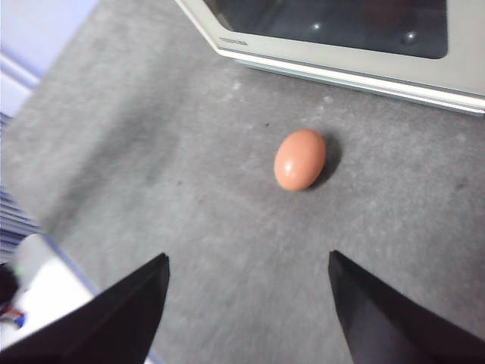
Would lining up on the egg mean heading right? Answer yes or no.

yes

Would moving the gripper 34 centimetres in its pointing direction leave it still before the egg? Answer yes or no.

no

